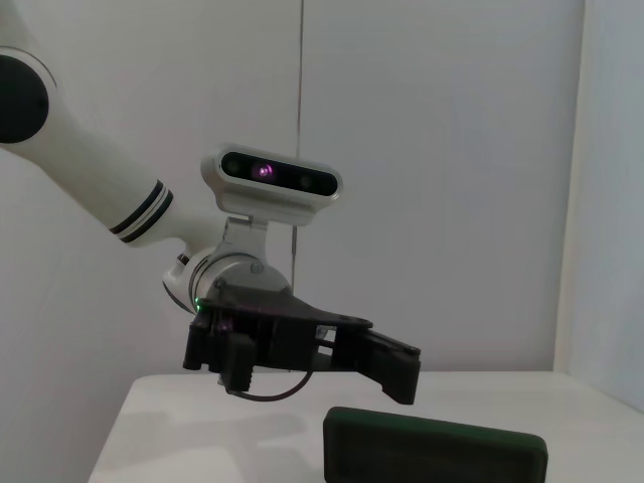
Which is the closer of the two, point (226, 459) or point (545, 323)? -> point (226, 459)
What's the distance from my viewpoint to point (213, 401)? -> 0.644m
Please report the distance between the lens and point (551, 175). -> 0.759m
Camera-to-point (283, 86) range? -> 0.678m
